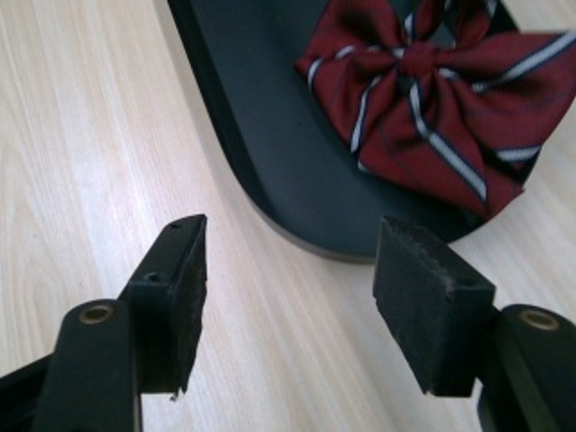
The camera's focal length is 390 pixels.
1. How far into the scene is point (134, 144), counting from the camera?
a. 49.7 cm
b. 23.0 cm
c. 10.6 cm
b.
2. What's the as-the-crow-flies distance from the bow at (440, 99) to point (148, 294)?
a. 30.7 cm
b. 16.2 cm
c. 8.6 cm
b.
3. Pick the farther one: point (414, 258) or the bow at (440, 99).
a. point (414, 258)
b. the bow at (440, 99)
b.
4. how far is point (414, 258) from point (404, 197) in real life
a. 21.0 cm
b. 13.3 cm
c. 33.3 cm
b.
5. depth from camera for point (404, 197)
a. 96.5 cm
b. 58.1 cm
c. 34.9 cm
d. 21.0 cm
d.
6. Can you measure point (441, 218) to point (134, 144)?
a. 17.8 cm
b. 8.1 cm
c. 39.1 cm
a.
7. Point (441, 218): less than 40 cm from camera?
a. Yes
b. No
a.
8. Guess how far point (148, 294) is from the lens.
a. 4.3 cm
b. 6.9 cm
b.
